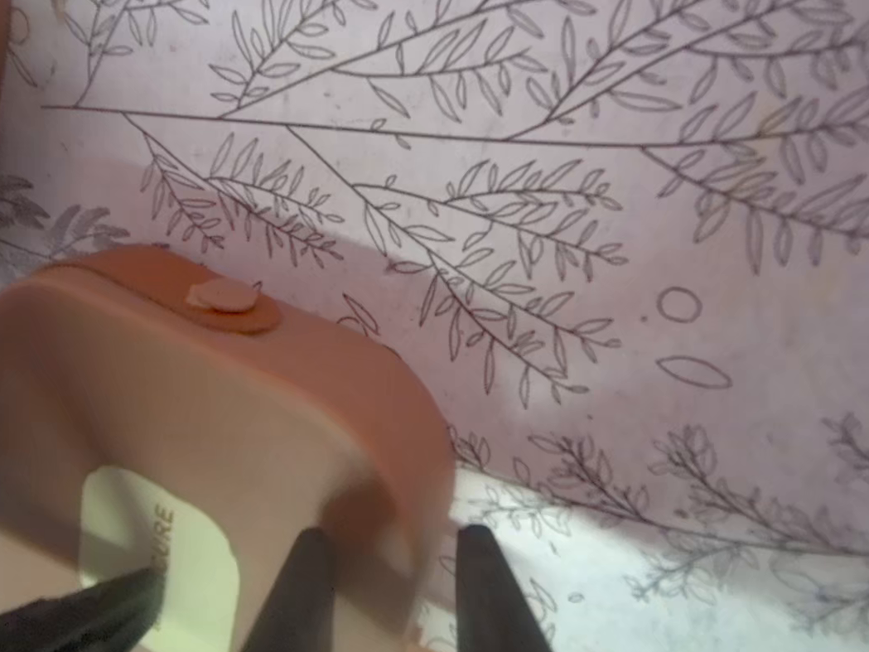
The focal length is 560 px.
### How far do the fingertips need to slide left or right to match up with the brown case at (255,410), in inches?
left 1.0

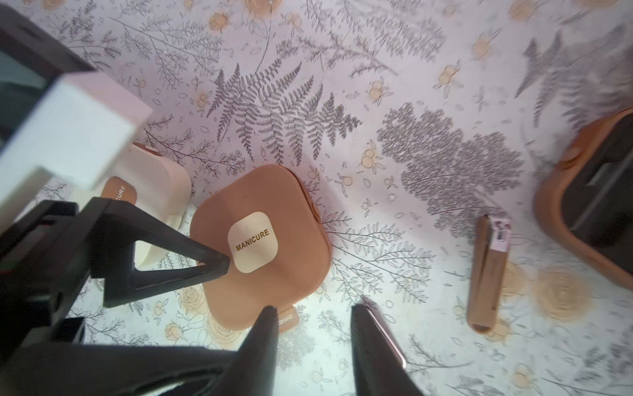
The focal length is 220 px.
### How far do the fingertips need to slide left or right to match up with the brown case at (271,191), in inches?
left 1.5

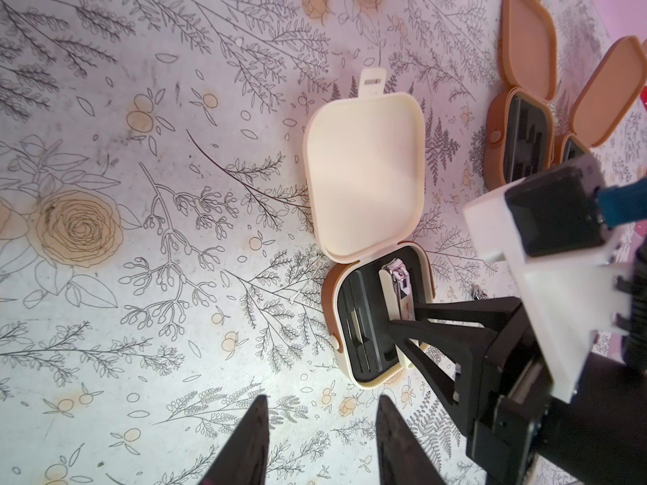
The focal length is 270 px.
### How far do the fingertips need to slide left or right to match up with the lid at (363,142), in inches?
right 1.1

